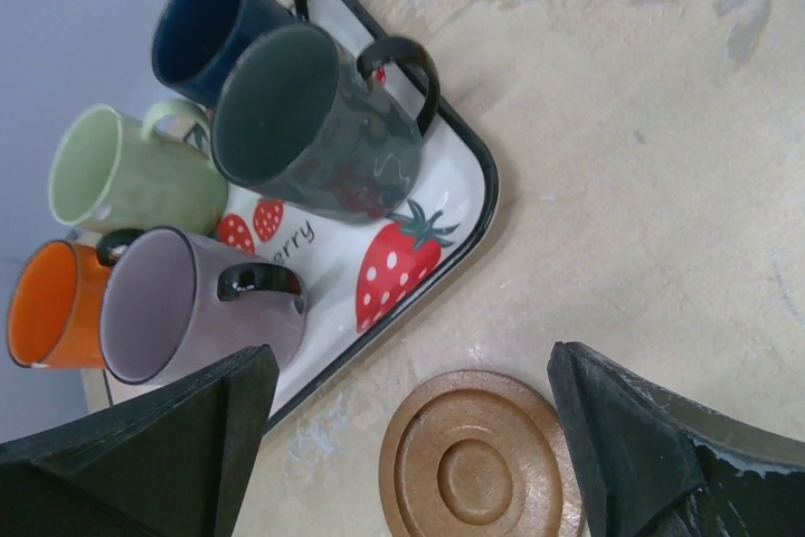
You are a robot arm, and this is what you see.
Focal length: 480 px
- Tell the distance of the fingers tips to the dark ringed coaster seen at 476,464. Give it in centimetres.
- Approx. 12.1 cm.
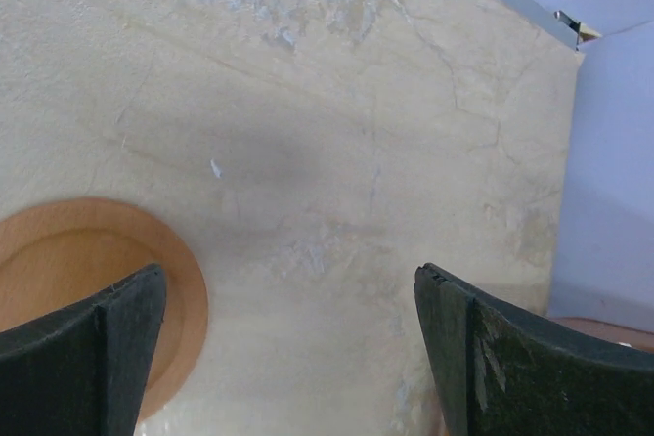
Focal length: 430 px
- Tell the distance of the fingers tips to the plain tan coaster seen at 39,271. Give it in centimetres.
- Approx. 8.5 cm.
